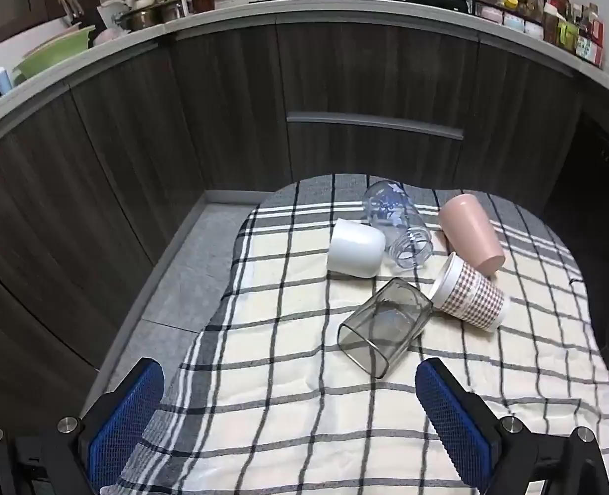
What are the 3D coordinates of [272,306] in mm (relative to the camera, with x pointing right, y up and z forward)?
(-39, -73, 372)

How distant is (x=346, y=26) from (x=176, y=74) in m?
0.596

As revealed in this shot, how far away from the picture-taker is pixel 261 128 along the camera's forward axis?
101.3 cm

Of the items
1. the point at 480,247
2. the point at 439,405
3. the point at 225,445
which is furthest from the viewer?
the point at 480,247

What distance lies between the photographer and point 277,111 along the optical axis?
95.7cm

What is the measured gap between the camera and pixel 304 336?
0.340 m

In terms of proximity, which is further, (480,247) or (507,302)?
(480,247)

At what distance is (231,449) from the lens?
0.248 meters

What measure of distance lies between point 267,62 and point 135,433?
39.27 inches

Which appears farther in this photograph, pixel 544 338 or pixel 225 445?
pixel 544 338

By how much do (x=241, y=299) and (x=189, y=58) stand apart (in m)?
0.901

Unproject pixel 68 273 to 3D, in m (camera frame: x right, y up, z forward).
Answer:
(-0.572, -0.051, 0.577)

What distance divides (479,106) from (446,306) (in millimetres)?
798

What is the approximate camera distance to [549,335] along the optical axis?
0.310 meters

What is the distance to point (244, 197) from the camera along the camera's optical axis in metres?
1.258

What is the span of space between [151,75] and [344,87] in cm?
61.2

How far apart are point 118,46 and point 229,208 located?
0.829 meters

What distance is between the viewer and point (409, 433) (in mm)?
254

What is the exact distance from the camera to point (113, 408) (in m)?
0.065

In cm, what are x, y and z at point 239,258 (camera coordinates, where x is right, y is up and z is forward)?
(-9.3, -1.6, 43.1)

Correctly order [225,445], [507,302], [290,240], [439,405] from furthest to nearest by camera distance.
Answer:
[290,240]
[507,302]
[225,445]
[439,405]

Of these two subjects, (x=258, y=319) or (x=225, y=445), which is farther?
(x=258, y=319)

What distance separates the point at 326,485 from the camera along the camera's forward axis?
221mm
